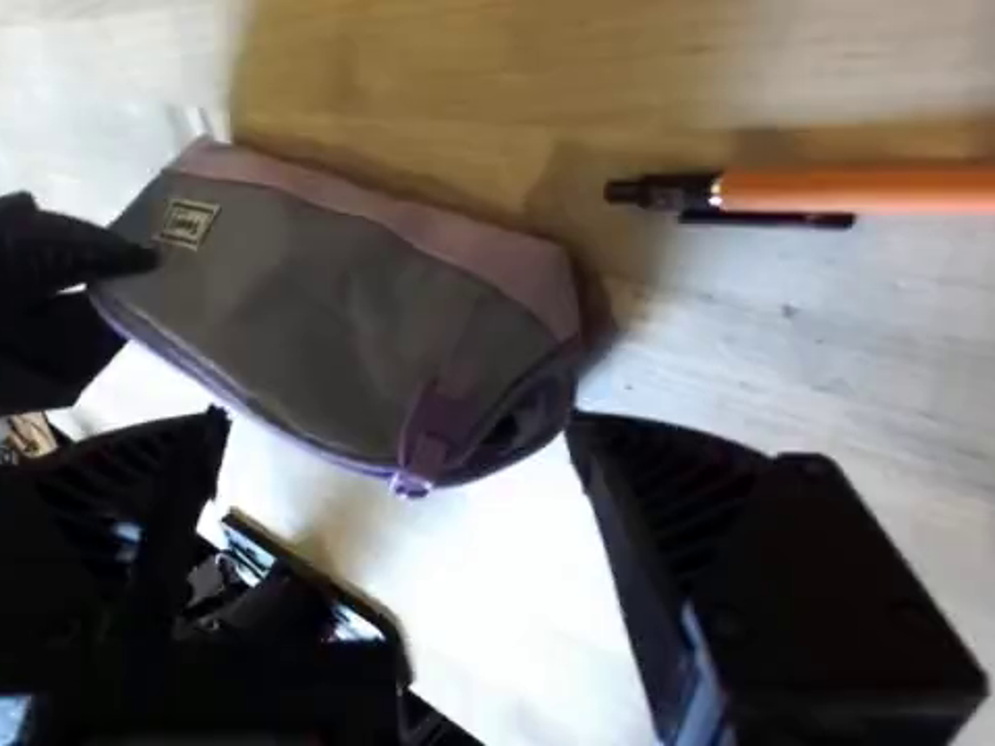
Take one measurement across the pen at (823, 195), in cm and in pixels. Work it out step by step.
Actual span ≈ 1.4 cm
Edges: (823, 171), (824, 227)
Span in pixels = sqrt((824 - 823)^2 + (227 - 171)^2) = 56 px
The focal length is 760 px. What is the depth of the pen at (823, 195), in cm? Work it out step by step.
Distance = focal length * actual span / span in pixels = 760 * 1.4 / 56 = 19.0 cm
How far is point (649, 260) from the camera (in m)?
0.238
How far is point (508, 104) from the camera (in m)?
0.249
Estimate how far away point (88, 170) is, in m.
0.518
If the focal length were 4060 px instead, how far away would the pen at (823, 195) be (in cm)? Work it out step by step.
Distance = focal length * actual span / span in pixels = 4060 * 1.4 / 56 = 101.5 cm
